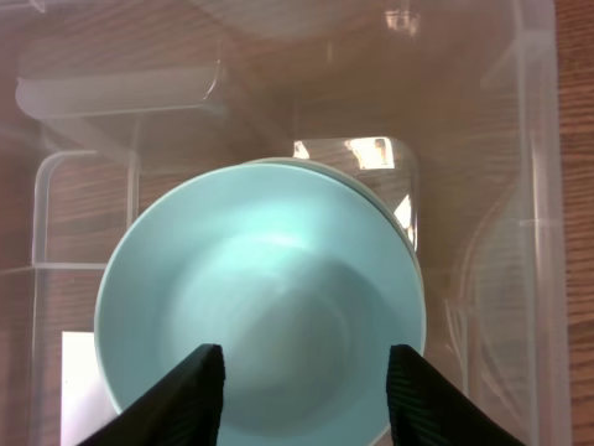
**Question:** Is a small leftward camera yaw a good way to centre the container seen at x=86, y=99?
**Answer:** Yes.

**Question:** The container seen at x=86, y=99 sits toward which compass direction, east or west, if this photo was taken with the camera level and looking south?
**Answer:** East.

